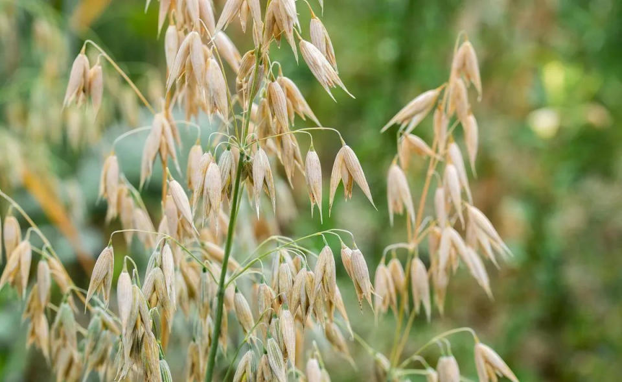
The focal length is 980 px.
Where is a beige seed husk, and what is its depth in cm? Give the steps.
Location: (262, 178)
Opposite edges: (258, 218), (260, 147)
Size in the image = sqrt((260 - 258)**2 + (218 - 147)**2) = 71 px
True size ~ 2.2 cm
Distance = focal length * true size / size in the image = 980 * 2.2 / 71 = 30.4 cm
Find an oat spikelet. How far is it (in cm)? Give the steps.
Location: (313, 179)
Opposite edges: (310, 148), (321, 221)
Size in the image = sqrt((321 - 310)**2 + (221 - 148)**2) = 74 px
True size ~ 2.4 cm
Distance = focal length * true size / size in the image = 980 * 2.4 / 74 = 31.8 cm
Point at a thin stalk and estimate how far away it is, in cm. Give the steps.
Location: (230, 231)
Opposite edges: (207, 379), (259, 47)
Size in the image = sqrt((259 - 207)**2 + (379 - 47)**2) = 336 px
True size ~ 11.1 cm
Distance = focal length * true size / size in the image = 980 * 11.1 / 336 = 32.4 cm
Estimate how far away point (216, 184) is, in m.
0.310
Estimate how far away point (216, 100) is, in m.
0.322
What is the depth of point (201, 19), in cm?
35.2
